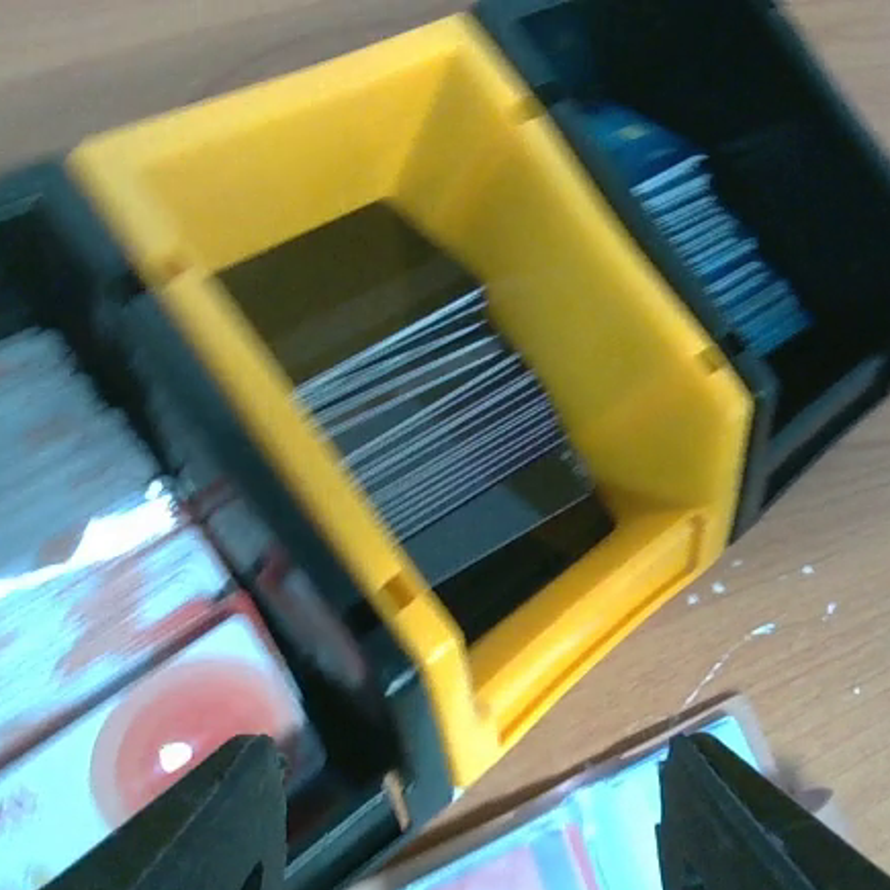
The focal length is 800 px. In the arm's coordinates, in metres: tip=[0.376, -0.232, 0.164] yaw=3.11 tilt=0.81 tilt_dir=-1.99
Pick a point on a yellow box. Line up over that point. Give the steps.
Yellow box: pixel (420, 121)
Going straight down, the gripper lands at: (287, 760)
Gap right in the picture: about 0.023 m
Gap up in the picture: about 0.185 m
Picture right, in the arm's axes = (cos(yaw), sin(yaw)) = (cos(3.11), sin(3.11)) = (-1.000, 0.032)
Picture up, in the arm's axes = (-sin(yaw), cos(yaw)) = (-0.032, -1.000)
Move = gap right * picture right + gap up * picture up = 0.023 * (-1.000, 0.032) + 0.185 * (-0.032, -1.000) = (-0.029, -0.184) m
Target = tip + move = (0.376, -0.232) + (-0.029, -0.184) = (0.347, -0.416) m
Length of the move = sqrt((-0.029)^2 + (-0.184)^2) = 0.186 m
Lined up to begin with (within 0.02 m)? 0.186 >= 0.02, so no
